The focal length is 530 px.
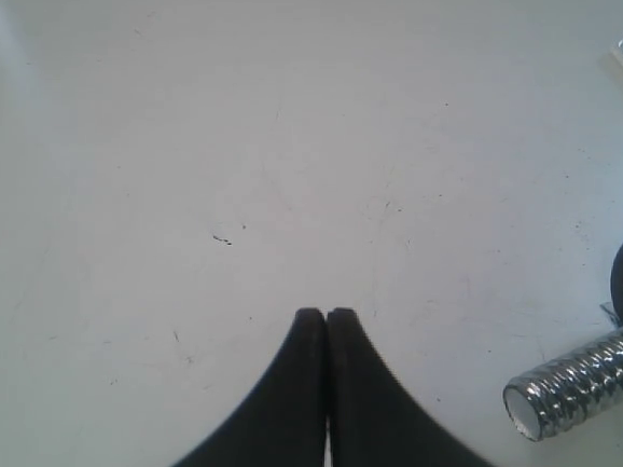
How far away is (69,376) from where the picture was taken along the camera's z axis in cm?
25.9

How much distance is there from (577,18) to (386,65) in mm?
233

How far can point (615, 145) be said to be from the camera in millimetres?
391

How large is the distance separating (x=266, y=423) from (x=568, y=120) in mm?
416

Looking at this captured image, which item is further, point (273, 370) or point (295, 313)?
point (295, 313)

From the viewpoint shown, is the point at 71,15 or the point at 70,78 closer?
the point at 70,78

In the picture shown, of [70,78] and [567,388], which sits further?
[70,78]

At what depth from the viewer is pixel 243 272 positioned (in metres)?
0.30

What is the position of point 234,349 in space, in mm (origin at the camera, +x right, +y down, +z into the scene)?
(-38, 58, 268)

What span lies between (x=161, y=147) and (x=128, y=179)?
0.04 meters

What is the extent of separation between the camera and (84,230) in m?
0.33

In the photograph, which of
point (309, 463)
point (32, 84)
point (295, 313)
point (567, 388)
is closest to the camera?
point (309, 463)

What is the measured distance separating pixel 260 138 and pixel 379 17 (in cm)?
25.0

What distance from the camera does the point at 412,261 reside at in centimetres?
30.9

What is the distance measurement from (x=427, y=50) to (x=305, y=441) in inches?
19.38

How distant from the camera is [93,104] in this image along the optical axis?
438 mm

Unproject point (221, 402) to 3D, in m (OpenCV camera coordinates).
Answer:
(-0.041, 0.077, 0.248)

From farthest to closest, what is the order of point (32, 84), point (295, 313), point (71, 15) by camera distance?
point (71, 15), point (32, 84), point (295, 313)

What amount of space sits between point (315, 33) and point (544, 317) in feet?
1.22

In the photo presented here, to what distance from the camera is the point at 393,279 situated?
0.30 m

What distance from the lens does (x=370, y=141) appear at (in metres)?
0.40

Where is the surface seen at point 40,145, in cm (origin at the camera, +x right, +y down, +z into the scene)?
(-20.1, -6.6, 39.7)

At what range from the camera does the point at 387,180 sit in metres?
0.36
